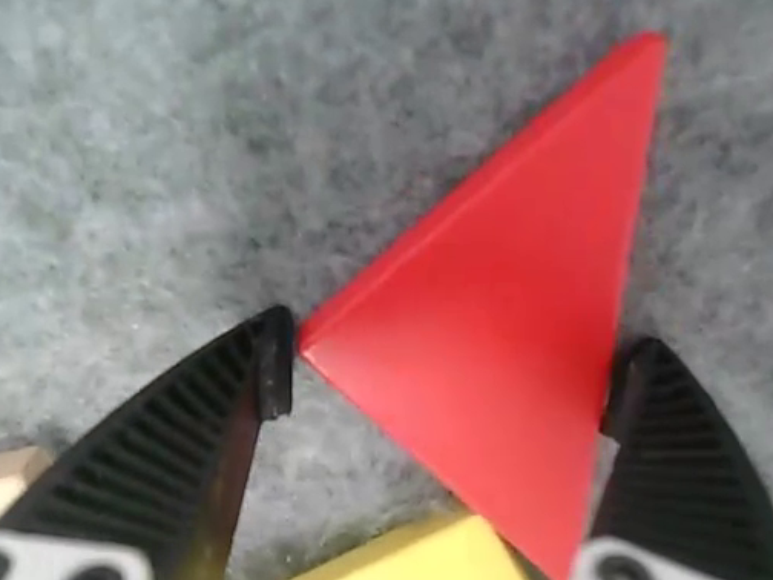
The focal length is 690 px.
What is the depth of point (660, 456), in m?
0.09
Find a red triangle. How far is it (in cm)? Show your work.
Pixel: (468, 339)
Edge pixels: (368, 266), (616, 310)
Span in the image = √((616 - 368)² + (310 - 266)²) = 252 px
Real span ≈ 3.8 cm
Distance from the camera = focal length · real span / span in the image = 690 · 3.8 / 252 = 10.4 cm
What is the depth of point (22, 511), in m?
0.08
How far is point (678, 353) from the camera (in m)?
0.11
